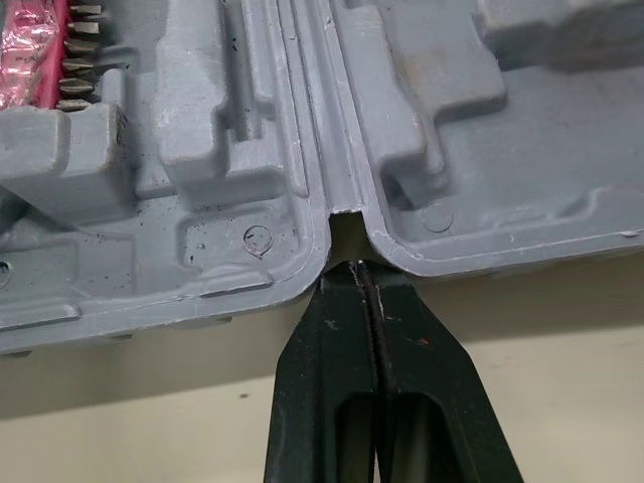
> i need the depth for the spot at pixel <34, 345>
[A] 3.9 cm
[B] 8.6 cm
[B] 8.6 cm
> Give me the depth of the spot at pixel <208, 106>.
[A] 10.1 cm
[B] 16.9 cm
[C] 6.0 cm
[A] 10.1 cm
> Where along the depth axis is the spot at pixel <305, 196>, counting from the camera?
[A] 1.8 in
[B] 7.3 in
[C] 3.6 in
[C] 3.6 in
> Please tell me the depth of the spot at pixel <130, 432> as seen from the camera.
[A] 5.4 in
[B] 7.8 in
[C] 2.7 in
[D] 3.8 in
[D] 3.8 in
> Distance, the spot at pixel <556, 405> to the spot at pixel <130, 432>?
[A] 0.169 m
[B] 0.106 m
[B] 0.106 m
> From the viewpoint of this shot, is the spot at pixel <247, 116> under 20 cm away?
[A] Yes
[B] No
[A] Yes
